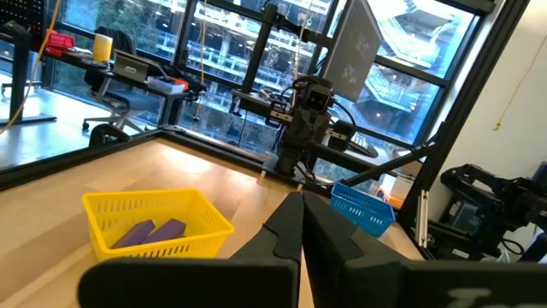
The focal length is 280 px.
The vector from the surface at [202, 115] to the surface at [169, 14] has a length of 1.31 m.
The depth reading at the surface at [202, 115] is 3.54 m.
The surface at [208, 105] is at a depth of 3.54 m.
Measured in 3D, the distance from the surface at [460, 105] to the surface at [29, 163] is 0.88 m.
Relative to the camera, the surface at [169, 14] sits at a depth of 3.43 m.
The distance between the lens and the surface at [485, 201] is 0.77 m.
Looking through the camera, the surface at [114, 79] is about 1.92 m away.
